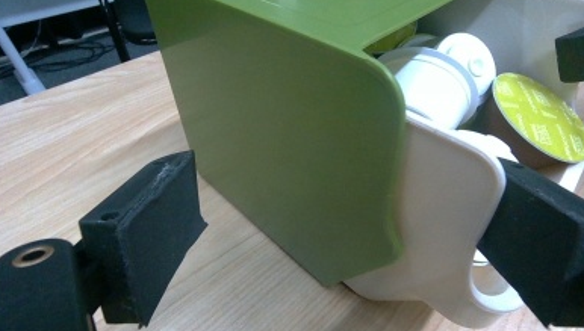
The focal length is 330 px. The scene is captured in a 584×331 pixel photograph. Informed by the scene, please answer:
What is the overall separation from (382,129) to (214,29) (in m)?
0.07

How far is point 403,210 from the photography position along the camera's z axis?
9.5cm

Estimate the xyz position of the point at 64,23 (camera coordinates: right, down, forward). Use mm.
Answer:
(-1124, -703, 1631)

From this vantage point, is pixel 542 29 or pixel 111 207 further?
pixel 542 29

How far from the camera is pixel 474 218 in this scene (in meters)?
0.08

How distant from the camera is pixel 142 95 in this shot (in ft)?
0.99

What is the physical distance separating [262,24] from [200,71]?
5.7cm

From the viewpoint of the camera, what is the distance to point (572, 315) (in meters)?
0.06

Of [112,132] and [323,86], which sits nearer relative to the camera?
[323,86]

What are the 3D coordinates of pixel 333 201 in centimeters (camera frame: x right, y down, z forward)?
(1.5, 1.3, 12.1)

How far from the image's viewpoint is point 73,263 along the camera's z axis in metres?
0.06

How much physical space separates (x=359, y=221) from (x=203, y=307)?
0.324ft

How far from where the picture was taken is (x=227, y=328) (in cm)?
15.8

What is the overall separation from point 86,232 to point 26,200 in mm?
199

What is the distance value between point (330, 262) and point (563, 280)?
3.84 inches

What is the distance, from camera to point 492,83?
0.16 m

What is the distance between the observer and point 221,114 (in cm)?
15.3

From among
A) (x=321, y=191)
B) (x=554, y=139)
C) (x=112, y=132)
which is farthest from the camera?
(x=112, y=132)

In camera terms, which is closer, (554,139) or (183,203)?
(183,203)

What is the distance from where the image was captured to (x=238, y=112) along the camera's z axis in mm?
140

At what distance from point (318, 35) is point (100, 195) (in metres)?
0.19

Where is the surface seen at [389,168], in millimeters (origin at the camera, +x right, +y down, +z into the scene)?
(26, 1, 87)

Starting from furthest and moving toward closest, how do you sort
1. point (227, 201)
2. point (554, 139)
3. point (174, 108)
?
point (174, 108)
point (227, 201)
point (554, 139)
